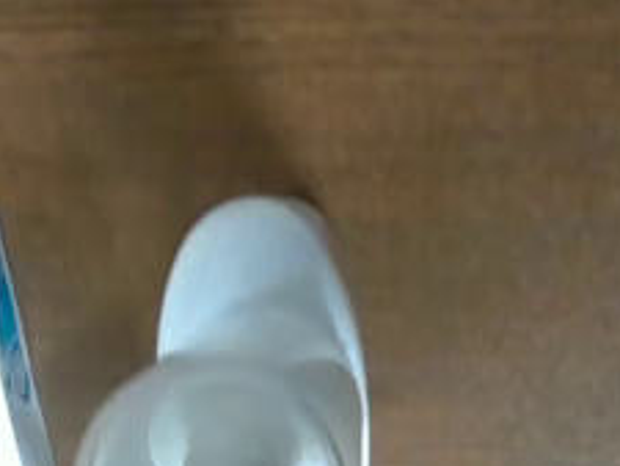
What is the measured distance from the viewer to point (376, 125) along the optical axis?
22.8 centimetres

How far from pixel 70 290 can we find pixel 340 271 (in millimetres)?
71

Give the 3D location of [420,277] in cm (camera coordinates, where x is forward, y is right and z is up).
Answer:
(22.9, 2.8, -1.1)

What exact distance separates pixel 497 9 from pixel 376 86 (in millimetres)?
36

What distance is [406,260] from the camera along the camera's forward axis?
22.9 cm

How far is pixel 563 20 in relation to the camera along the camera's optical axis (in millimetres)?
225

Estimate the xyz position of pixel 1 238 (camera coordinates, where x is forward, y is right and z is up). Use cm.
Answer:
(23.3, -8.2, -0.1)

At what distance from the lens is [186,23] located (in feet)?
0.752

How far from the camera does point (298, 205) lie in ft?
0.748

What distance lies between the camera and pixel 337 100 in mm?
228

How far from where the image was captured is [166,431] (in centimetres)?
9.3

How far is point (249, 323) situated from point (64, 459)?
140 millimetres

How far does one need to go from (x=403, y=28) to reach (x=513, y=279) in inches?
2.73

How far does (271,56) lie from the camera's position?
9.01 inches

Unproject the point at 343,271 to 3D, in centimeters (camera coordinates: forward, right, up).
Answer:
(23.0, 0.8, -1.0)

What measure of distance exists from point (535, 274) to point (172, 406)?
5.98 inches

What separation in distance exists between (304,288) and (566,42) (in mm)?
127

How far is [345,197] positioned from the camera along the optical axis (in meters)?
0.229
